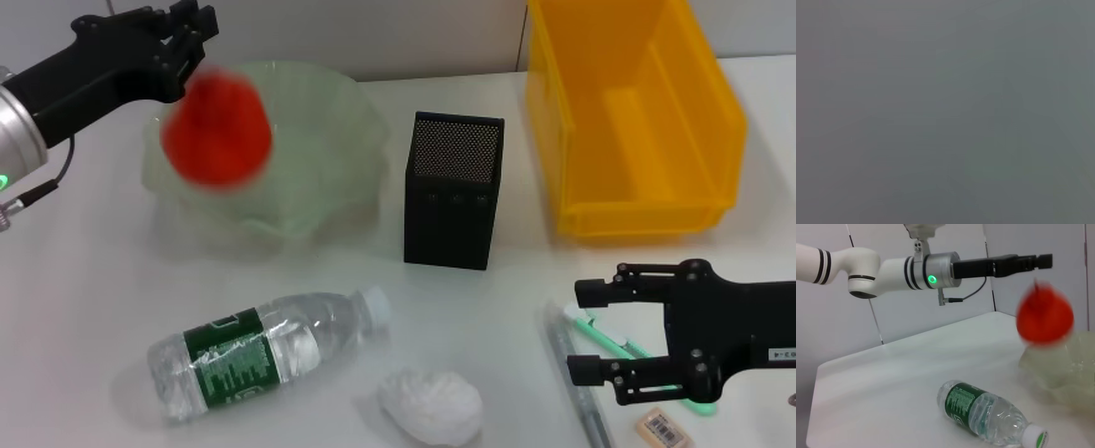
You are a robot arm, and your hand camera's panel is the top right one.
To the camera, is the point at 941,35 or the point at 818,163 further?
the point at 941,35

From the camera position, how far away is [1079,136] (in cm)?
44.7

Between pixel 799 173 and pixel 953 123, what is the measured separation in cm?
10.7

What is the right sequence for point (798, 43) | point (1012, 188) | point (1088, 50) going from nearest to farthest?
1. point (798, 43)
2. point (1012, 188)
3. point (1088, 50)

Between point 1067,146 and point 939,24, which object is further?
point 1067,146

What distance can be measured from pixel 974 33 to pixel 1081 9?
0.114 meters

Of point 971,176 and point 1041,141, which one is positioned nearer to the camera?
point 971,176

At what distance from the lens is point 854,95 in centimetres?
32.7

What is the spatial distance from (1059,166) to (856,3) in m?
0.203

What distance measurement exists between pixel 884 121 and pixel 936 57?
0.183ft

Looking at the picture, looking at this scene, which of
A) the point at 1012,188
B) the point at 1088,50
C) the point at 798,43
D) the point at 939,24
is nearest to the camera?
the point at 798,43

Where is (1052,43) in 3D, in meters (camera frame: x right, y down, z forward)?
(0.081, -0.052, 0.425)

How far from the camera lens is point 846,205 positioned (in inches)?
12.75

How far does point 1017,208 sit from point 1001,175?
0.031 m

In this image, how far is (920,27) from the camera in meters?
0.353

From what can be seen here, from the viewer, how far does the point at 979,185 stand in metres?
0.383

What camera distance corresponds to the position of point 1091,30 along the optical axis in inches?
17.83

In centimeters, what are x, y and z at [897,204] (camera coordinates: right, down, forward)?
(-3.0, 5.7, 34.4)

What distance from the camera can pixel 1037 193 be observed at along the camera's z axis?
16.50 inches

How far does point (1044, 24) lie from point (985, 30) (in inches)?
2.34

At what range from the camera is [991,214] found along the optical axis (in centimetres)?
39.1

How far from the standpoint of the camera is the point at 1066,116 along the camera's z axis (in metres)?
0.436

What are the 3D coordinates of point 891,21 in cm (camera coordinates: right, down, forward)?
(-3.2, -5.4, 34.2)
